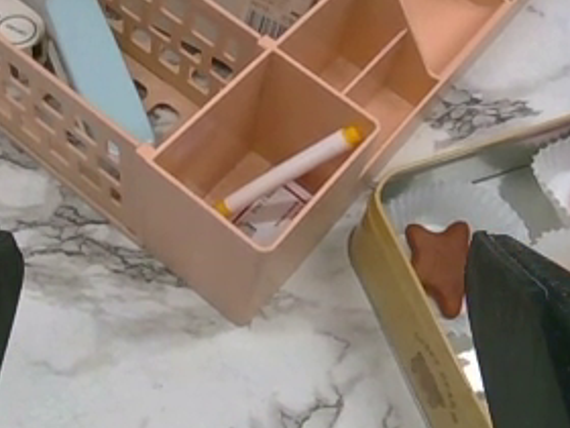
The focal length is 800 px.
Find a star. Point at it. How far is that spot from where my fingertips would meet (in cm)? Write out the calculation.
Where the fingertips would meet: pixel (239, 254), depth ≈ 14.9 cm
Star: pixel (438, 259), depth ≈ 39.9 cm
Ahead = object depth - fingertip depth = 39.9 - 14.9 = 25.0 cm
Right of the fingertips ≈ 8.8 cm
Down from the fingertips ≈ 3.5 cm
Total distance = √(ahead² + right² + down²) = √(25.0² + 8.8² + 3.5²) = 26.7 cm
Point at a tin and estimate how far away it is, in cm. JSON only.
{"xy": [432, 367], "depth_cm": 35.1}
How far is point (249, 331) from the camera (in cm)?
38.5
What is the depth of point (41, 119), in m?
0.376
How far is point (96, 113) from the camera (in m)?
0.330
